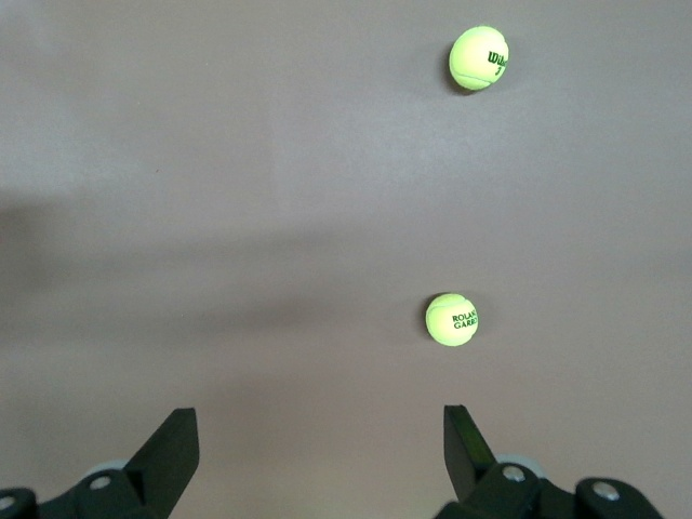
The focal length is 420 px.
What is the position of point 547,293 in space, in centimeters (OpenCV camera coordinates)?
(27.6, 4.5, 57.7)

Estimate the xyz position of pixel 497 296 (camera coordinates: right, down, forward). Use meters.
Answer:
(0.207, 0.049, 0.579)

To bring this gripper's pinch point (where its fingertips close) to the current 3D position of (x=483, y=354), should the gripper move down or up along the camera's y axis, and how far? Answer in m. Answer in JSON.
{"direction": "down", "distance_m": 0.073}

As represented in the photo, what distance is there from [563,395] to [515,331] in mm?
125

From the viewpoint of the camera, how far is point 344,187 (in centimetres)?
55.4

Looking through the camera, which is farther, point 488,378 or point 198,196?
point 488,378

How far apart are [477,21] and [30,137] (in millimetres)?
596

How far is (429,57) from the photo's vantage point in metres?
0.523

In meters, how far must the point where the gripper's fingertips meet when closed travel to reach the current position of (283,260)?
0.422

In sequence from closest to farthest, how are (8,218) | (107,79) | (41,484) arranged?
1. (107,79)
2. (8,218)
3. (41,484)

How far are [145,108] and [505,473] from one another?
58.7 cm

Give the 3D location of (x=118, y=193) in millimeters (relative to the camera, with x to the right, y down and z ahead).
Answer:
(-310, -92, 560)

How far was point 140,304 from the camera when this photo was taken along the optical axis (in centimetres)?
58.9

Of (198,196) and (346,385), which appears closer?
(198,196)

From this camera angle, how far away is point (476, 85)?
491 millimetres

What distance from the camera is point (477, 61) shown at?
1.535 ft

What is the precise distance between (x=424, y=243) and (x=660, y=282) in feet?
1.087

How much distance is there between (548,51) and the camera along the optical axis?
51.9 cm

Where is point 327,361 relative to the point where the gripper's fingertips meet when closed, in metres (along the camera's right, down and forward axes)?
(-0.020, 0.084, 0.437)

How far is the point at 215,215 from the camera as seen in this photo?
56.4 centimetres

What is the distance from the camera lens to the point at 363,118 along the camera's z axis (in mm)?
537

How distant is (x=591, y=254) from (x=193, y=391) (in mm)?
598

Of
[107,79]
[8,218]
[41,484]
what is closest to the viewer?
[107,79]

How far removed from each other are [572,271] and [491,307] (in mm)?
120

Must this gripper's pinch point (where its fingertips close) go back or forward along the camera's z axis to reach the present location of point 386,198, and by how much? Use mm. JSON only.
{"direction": "forward", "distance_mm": 393}

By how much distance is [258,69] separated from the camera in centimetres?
52.8
